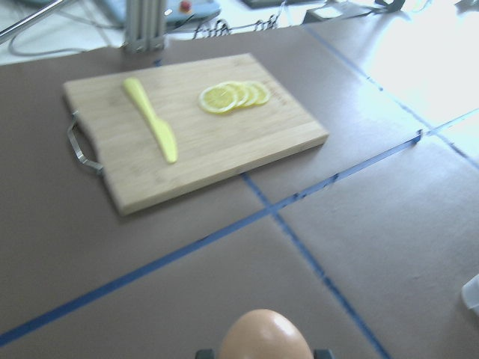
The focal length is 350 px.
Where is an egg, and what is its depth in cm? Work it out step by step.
Location: (262, 334)
Edges: (226, 333), (301, 333)
Span in pixels = 301 − 226 = 75 px
Real span ≈ 3.4 cm
Depth = focal length × real span / span in pixels = 350 × 3.4 / 75 = 15.9 cm
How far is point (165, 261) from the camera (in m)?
0.367
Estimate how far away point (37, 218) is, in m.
0.370
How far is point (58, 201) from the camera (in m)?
0.388
